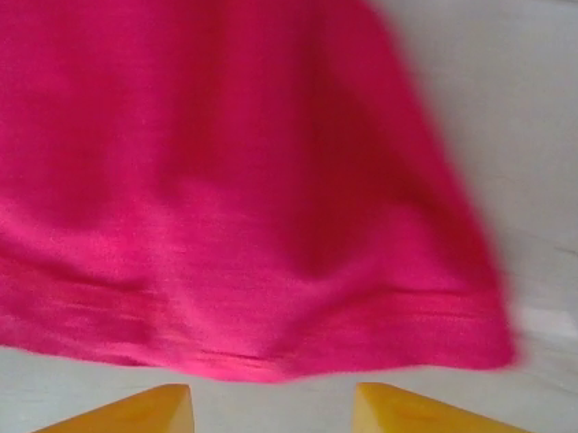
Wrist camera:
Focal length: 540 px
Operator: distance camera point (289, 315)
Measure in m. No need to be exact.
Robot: 0.15 m
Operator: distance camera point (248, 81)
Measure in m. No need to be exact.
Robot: 0.14 m
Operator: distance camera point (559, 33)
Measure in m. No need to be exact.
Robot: 0.12 m
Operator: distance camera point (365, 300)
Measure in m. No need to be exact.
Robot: 0.14 m
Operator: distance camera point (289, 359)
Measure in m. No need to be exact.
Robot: 0.16 m
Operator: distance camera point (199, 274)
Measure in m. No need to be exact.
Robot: 0.15 m
